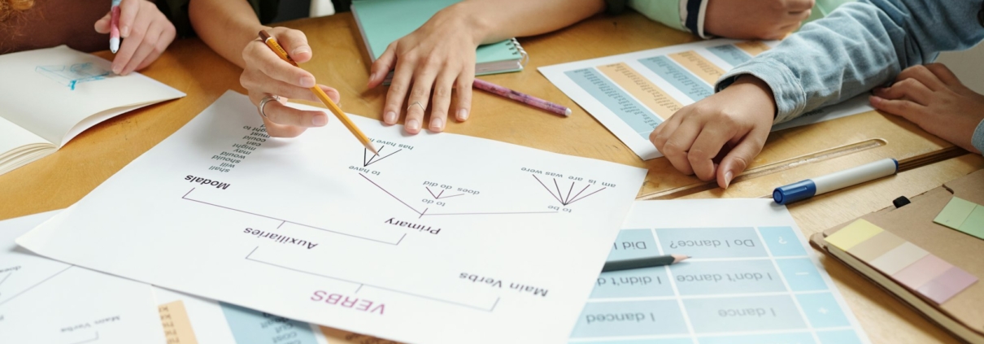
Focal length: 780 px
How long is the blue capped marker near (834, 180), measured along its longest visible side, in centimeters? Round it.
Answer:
It measures roughly 13cm.
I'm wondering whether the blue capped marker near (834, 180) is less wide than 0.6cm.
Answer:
Nope
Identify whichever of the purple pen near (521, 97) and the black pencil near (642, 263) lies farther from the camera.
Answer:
The purple pen is more distant.
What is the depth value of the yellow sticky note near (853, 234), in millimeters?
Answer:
The depth is 685mm.
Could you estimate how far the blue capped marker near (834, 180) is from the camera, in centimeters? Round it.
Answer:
About 77cm from the camera.
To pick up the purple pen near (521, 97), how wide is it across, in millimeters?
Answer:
Best guess: 11mm.
